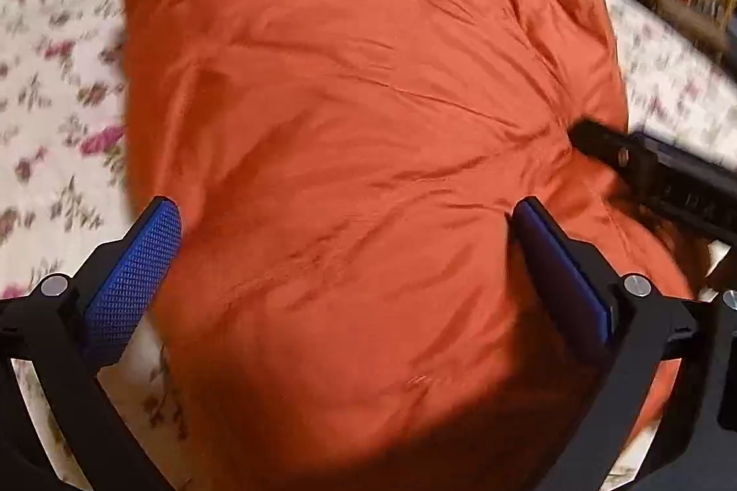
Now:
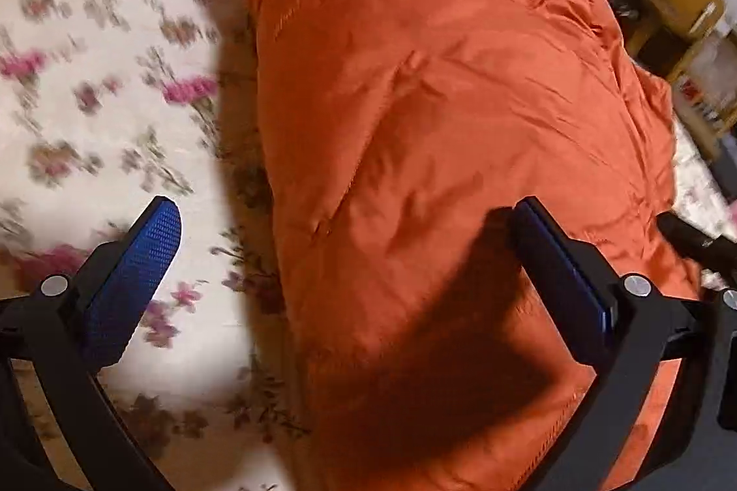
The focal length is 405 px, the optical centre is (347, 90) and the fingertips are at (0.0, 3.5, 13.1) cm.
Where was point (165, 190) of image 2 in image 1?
[81, 227]
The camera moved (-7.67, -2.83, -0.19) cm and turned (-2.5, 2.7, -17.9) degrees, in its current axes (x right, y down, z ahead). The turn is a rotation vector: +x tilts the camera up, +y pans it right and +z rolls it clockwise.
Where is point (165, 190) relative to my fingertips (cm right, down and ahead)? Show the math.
Same point in image 1: (81, 227)
Lens distortion: too large to triangulate
Estimated depth ≈ 16.6 cm
Right of the camera ≈ -8.3 cm
Down from the camera ≈ 4.5 cm
From the fingertips = (right, down, depth) - fingertips = (-8.3, 4.5, 16.6) - (0.0, 3.5, 13.1) = (-8.3, 1.0, 3.5) cm
If I closed now, would that point be between the fingertips? no
